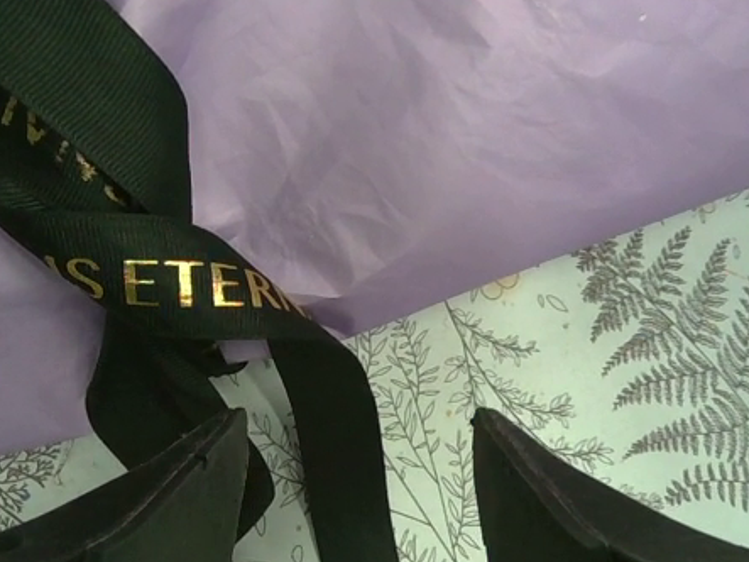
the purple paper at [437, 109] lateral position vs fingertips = Right: 1.8 cm.
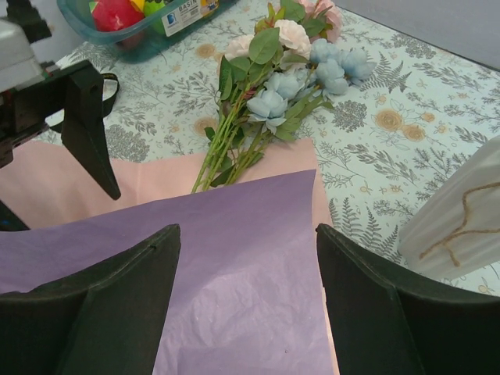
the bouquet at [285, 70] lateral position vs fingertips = Right: 5.2 cm.
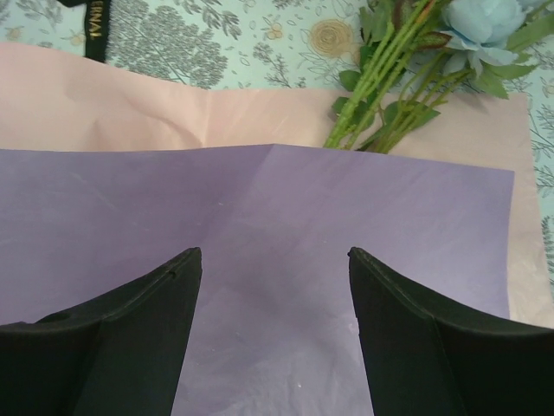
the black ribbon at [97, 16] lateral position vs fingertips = Left: 17.6 cm.
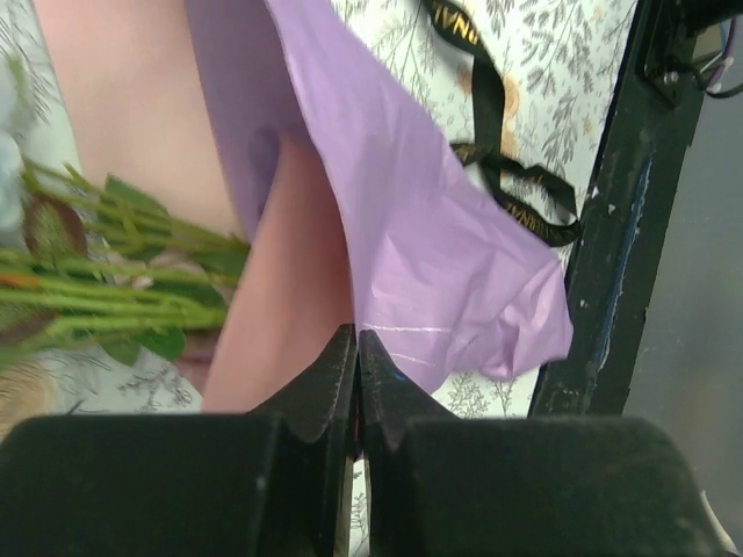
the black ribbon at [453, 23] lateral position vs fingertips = Right: 5.7 cm.
